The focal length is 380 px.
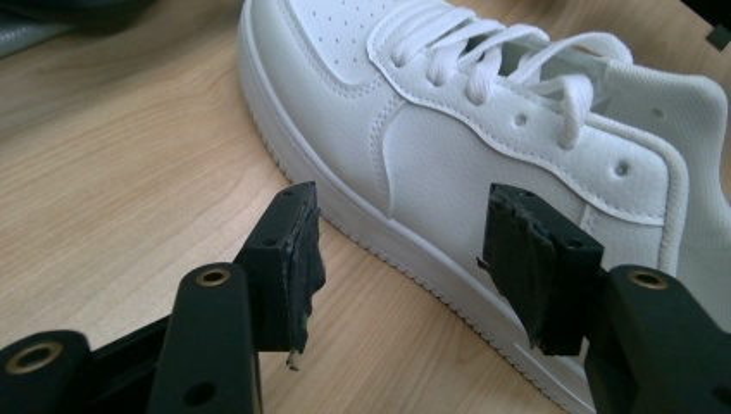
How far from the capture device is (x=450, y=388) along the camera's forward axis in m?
0.161

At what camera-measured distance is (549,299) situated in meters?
0.075

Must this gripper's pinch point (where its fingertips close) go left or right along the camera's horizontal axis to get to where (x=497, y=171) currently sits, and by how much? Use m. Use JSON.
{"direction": "right", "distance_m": 0.035}

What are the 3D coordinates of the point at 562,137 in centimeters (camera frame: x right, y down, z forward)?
(5.9, -2.1, 11.2)

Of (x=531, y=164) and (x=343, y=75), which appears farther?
(x=343, y=75)

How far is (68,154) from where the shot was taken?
0.156 m

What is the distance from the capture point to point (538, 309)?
78 mm

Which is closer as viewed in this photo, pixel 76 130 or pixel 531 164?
pixel 531 164

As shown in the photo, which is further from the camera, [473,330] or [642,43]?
[642,43]

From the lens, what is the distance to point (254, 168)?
178mm

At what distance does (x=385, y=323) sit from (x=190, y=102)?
0.461 ft

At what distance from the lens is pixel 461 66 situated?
0.134 meters

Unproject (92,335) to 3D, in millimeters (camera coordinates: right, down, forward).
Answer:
(-98, 46, 133)

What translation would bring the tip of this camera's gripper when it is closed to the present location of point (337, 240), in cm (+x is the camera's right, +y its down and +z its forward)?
(-2.3, 1.4, 6.3)

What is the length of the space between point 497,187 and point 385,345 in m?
0.095

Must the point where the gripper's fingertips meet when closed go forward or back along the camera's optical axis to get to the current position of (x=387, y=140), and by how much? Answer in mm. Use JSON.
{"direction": "forward", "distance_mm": 30}

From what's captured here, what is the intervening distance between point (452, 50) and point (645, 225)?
85mm

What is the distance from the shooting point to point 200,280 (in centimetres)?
7.0

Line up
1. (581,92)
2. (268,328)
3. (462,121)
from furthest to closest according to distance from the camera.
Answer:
(462,121) → (581,92) → (268,328)

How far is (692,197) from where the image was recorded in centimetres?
13.1

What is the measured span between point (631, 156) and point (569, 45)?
0.160 feet

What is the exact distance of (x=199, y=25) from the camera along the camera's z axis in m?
0.203

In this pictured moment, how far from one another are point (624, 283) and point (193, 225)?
0.151 meters

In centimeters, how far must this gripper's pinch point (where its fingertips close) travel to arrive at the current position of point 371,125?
4.6

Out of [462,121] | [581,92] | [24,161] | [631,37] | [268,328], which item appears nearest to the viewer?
[268,328]

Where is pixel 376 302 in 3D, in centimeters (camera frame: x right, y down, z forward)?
(0.5, 4.3, 16.8)
